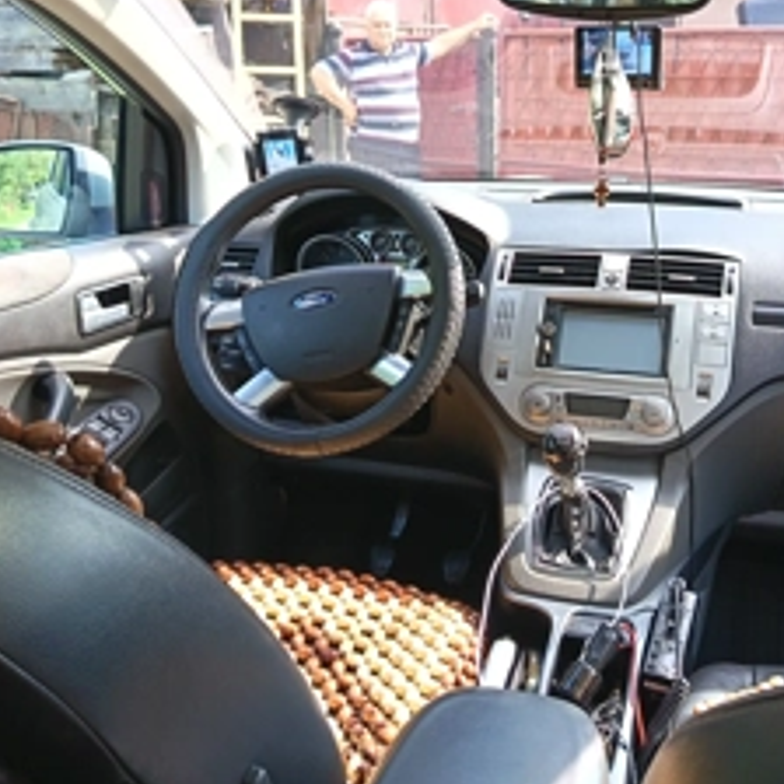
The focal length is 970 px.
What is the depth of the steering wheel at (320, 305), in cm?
126.9
